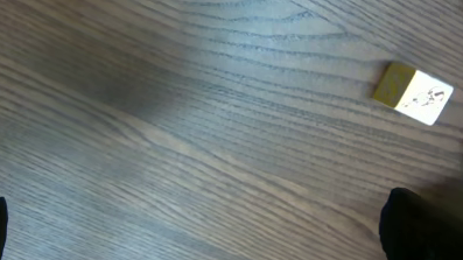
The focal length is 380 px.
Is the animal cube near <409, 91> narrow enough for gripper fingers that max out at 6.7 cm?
yes
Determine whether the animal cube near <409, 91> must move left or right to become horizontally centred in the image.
left
